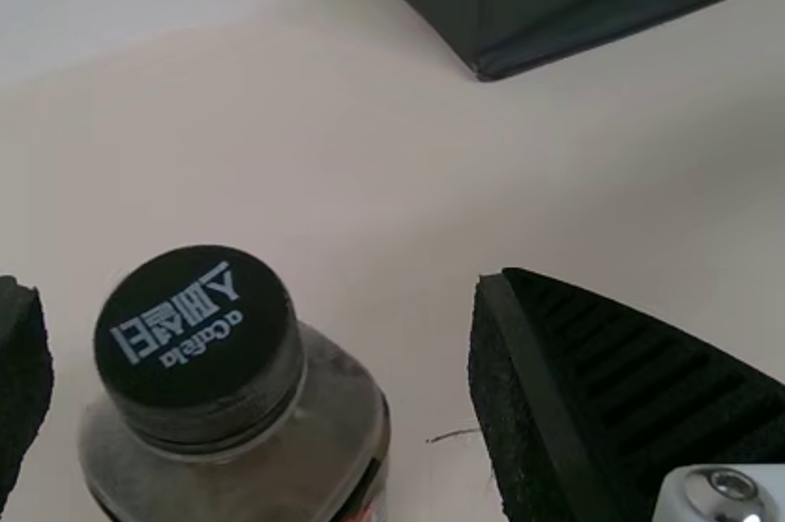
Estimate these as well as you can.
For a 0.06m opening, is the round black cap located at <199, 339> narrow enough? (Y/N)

Y

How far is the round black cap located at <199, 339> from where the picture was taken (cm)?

~14cm

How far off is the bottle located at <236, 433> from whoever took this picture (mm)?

~137mm

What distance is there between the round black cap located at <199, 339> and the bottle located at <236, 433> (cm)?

~2cm

